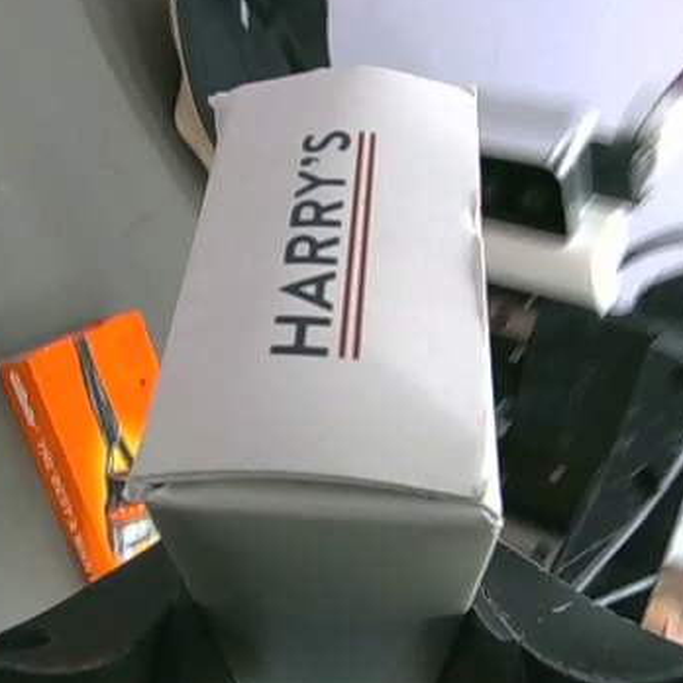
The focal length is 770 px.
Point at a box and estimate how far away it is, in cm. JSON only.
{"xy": [315, 472], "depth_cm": 6.7}
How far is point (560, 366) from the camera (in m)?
0.250
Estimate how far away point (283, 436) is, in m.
0.069
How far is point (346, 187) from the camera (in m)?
0.089
